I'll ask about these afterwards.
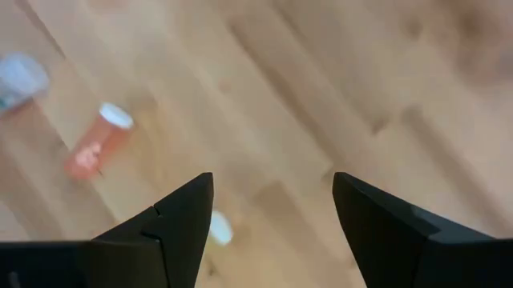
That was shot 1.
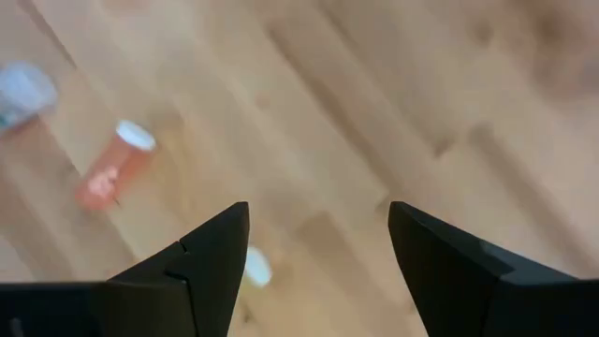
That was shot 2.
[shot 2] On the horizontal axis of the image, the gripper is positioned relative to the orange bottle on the right.
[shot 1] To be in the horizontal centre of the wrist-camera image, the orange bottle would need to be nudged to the right.
